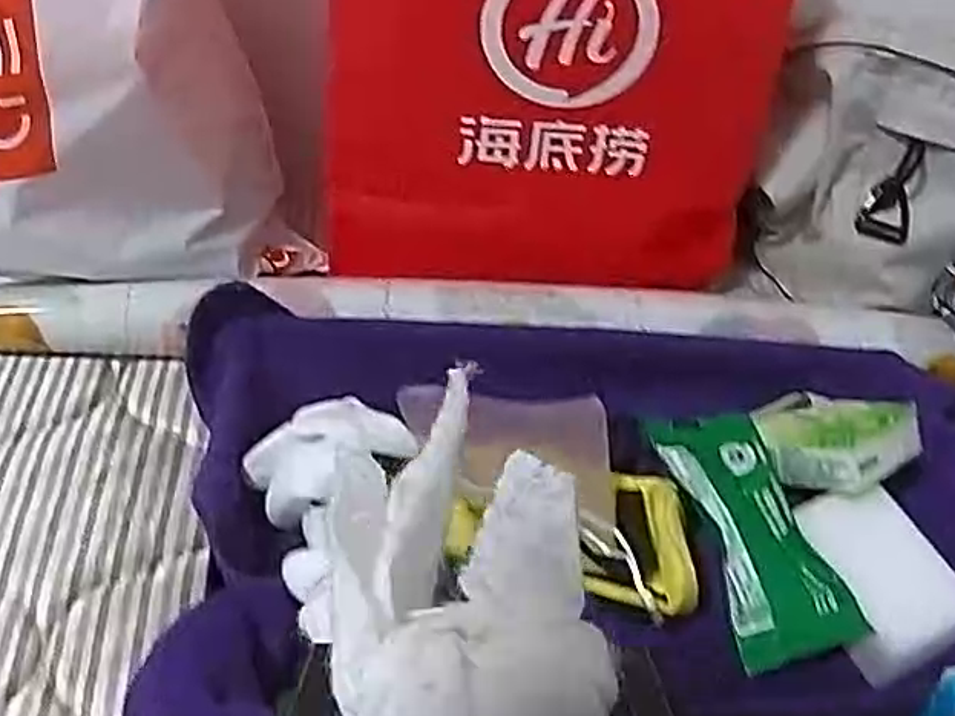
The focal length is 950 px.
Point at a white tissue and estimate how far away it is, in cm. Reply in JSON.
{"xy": [479, 707], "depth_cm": 9.8}
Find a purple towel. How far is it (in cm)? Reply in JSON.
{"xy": [206, 686], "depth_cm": 28.1}
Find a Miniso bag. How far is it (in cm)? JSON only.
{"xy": [11, 57], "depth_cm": 34.5}
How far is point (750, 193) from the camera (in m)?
0.549
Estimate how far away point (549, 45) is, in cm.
42.5
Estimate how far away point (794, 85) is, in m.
0.503
